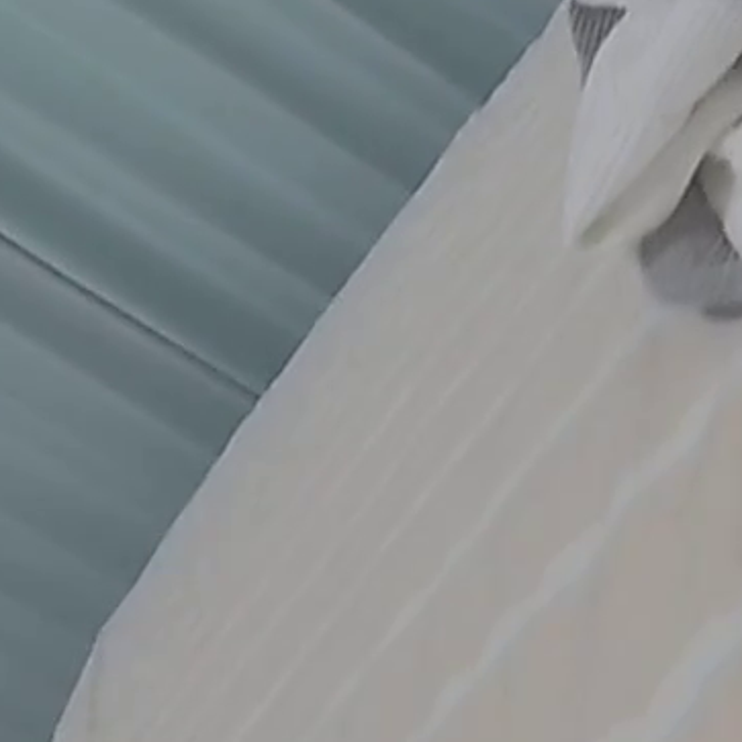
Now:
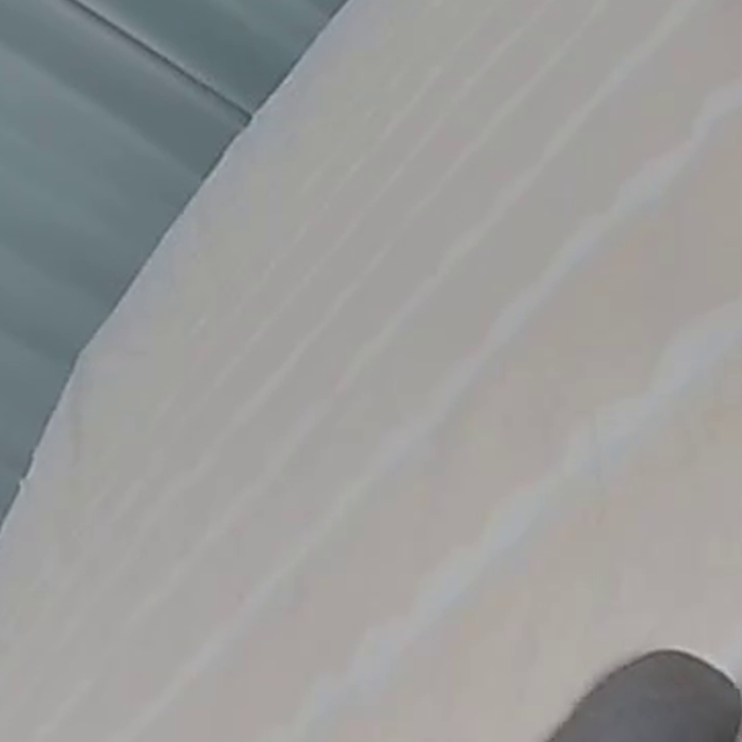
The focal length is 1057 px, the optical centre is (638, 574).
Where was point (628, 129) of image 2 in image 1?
[557, 496]
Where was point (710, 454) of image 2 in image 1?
out of view
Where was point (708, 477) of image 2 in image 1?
out of view
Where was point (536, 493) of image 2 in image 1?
out of view
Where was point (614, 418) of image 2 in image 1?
out of view
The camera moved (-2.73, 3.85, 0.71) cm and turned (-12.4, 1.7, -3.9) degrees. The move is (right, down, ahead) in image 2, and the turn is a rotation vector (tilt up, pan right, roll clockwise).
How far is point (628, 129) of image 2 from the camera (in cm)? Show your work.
Same point in image 1: (557, 496)
Lens distortion: too large to triangulate
Depth ≈ 30.2 cm
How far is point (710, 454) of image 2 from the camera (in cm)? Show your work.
Same point in image 1: out of view, so can't triangulate
Depth ≈ 19.9 cm
